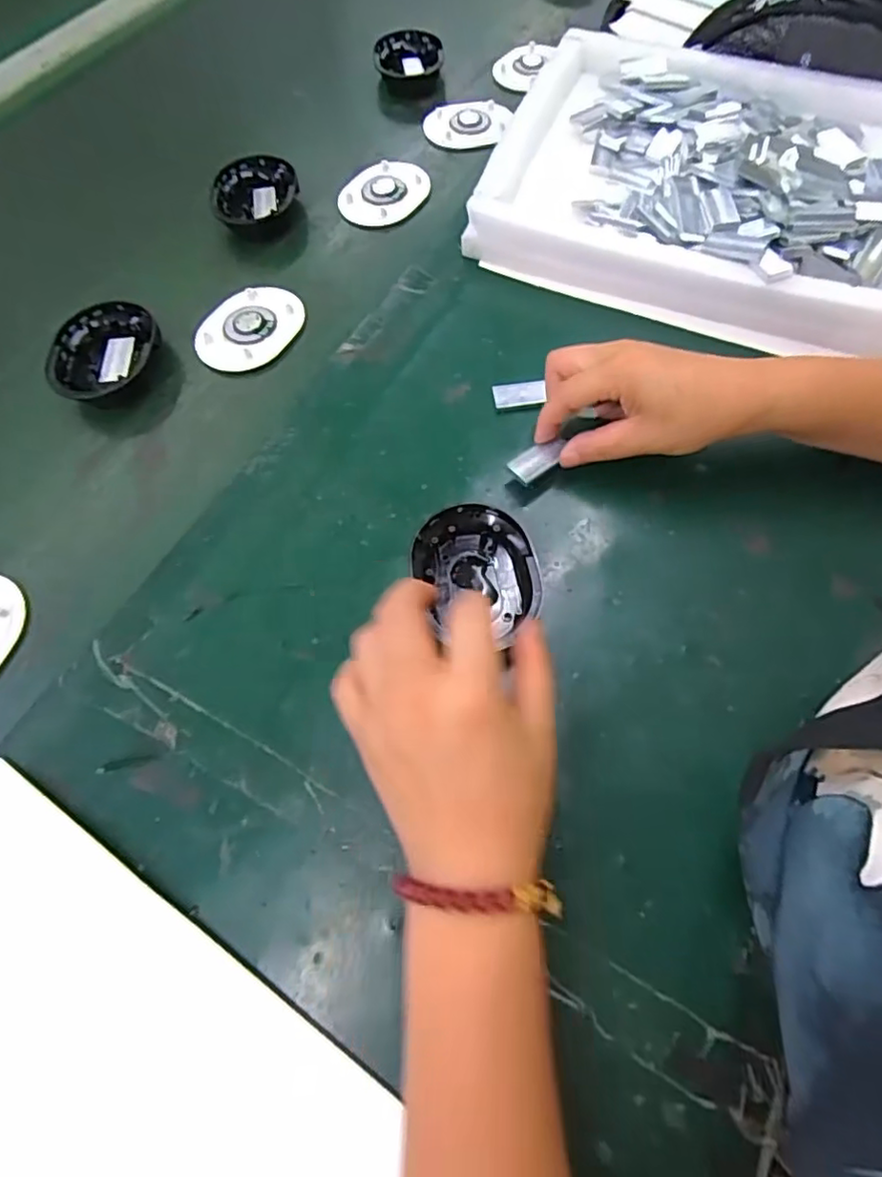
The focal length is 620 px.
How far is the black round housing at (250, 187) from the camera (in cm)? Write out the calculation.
Edge pixels: (211, 191), (298, 191)
Real size ≈ 7.7 cm
Apparent size = 298 - 211 = 87 px
Depth = focal length · real size / apparent size = 620 · 7.7 / 87 = 54.9 cm
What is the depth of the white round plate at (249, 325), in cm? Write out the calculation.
Edge pixels: (196, 329), (303, 329)
Real size ≈ 8.3 cm
Apparent size = 303 - 196 = 107 px
Depth = focal length · real size / apparent size = 620 · 8.3 / 107 = 48.1 cm
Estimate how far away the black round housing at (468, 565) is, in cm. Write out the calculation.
Edge pixels: (501, 510), (502, 650)
Real size ≈ 8.4 cm
Apparent size = √((502 - 501)² + (650 - 510)²) = 140 px
Depth = focal length · real size / apparent size = 620 · 8.4 / 140 = 37.2 cm
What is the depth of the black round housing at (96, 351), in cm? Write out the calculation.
Edge pixels: (48, 352), (157, 351)
Real size ≈ 8.1 cm
Apparent size = √((157 - 48)² + (352 - 351)²) = 109 px
Depth = focal length · real size / apparent size = 620 · 8.1 / 109 = 46.1 cm
